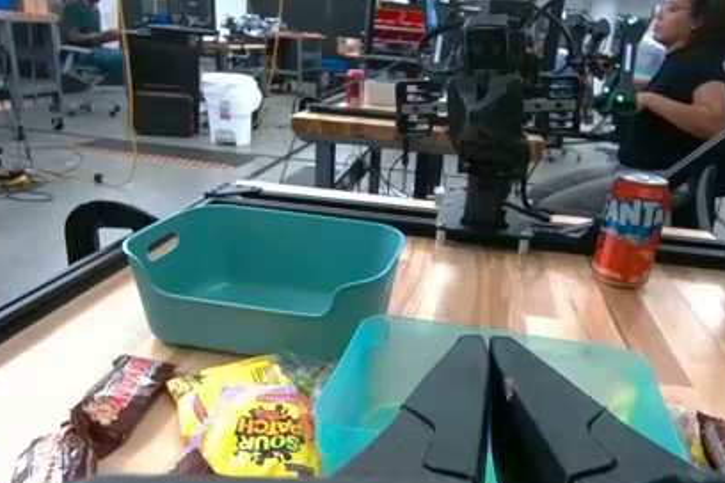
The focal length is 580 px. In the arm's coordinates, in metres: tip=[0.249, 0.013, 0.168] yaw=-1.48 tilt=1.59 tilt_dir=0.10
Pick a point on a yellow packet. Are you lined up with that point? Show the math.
Yellow packet: at (253, 430)
Where the gripper would land if it went straight down: below the image
Error right in the image ≈ -0.107 m
Error up in the image ≈ 0.183 m
Image right, in the arm's axes = (cos(yaw), sin(yaw)) = (cos(-1.48), sin(-1.48)) = (0.091, -0.996)
Image up, in the arm's axes = (-sin(yaw), cos(yaw)) = (0.996, 0.091)
Move = error right × image right + error up × image up = -0.107 × (0.091, -0.996) + 0.183 × (0.996, 0.091) = (0.173, 0.123) m
Target = tip + move = (0.249, 0.013) + (0.173, 0.123) = (0.422, 0.136) m
Length of the move = √(0.173² + 0.123²) = 0.212 m
Lined up (within 0.02 m)? 0.212 ≥ 0.02, so no
